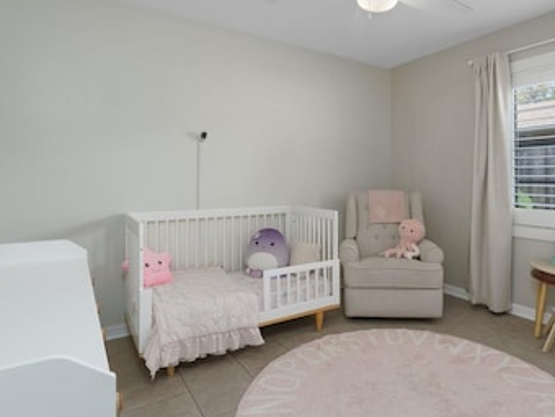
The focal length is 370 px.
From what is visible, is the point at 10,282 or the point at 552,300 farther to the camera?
the point at 552,300

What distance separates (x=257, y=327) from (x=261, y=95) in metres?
2.01

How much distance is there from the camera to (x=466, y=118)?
3229 millimetres

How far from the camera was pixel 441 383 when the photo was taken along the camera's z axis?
79.3 inches

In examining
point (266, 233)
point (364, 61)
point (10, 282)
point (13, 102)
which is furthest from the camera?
point (364, 61)

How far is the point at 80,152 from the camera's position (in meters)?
2.81

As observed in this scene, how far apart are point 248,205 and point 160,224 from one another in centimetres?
76

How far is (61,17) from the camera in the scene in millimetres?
2687

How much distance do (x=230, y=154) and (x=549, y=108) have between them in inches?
104

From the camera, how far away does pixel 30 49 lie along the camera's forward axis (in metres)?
2.63

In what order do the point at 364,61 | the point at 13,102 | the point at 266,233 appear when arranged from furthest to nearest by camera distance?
the point at 364,61 > the point at 266,233 > the point at 13,102

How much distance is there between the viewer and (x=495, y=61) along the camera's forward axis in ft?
9.34

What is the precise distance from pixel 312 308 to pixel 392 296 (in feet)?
2.17

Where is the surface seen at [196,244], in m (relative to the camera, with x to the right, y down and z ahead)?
(-0.62, 0.28, 3.20)

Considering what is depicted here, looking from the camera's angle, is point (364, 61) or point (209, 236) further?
point (364, 61)

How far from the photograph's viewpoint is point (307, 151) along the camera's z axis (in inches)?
145

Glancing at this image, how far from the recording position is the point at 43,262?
1.84 m

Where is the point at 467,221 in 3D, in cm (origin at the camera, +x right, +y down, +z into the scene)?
(182, 12, 331)

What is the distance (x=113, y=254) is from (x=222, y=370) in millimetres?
1216

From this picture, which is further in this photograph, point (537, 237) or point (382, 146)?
point (382, 146)

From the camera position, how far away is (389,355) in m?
2.37

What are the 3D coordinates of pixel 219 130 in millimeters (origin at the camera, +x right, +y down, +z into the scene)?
(-455, -678, 3253)

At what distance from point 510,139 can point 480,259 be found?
3.51 ft
